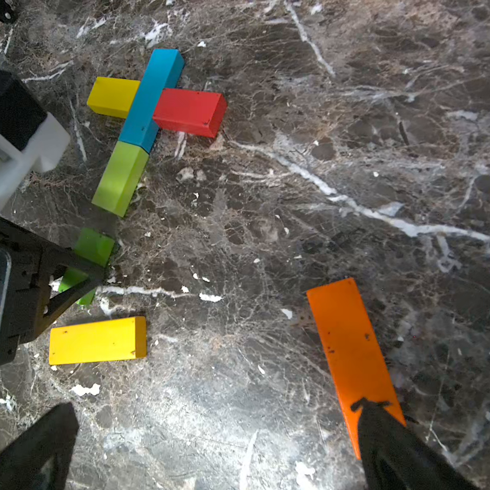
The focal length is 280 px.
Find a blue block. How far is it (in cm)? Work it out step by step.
Position in the image: (164, 70)
Endpoints: (134, 145), (172, 49)
Size in pixels = √((172 − 134)² + (145 − 49)²) = 103 px
Real size ≈ 9.0 cm
Depth = focal length × real size / size in pixels = 280 × 9.0 / 103 = 24.5 cm
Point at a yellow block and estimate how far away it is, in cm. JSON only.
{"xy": [111, 339], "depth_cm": 22.2}
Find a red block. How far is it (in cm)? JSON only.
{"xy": [189, 112], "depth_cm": 23.7}
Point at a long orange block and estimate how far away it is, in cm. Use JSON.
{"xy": [356, 360], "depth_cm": 16.0}
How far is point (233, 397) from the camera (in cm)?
19.5
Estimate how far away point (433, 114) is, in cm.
18.1
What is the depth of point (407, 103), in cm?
18.8
